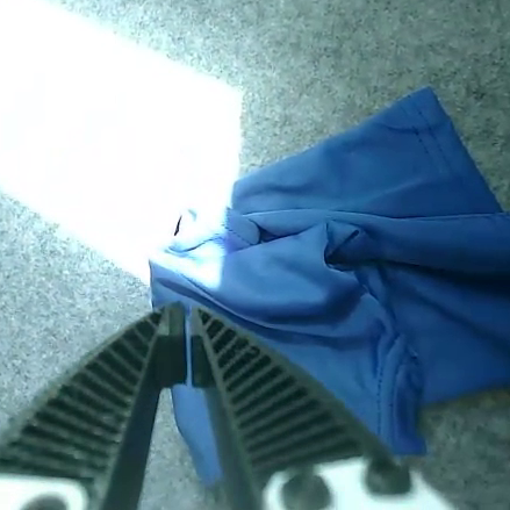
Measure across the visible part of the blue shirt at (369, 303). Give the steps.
True size: about 15.2 cm
Endpoints: (291, 156), (424, 405)
Size in pixels = sqrt((424 - 291)^2 + (405 - 156)^2) = 282 px
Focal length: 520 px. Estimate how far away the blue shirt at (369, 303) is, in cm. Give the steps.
Distance = focal length * true size / size in pixels = 520 * 15.2 / 282 = 28.0 cm
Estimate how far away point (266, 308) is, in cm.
26.6
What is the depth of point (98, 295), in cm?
32.3
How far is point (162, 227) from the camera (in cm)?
32.2
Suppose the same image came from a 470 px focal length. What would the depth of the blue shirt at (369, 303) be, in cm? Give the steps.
Distance = focal length * true size / size in pixels = 470 * 15.2 / 282 = 25.3 cm
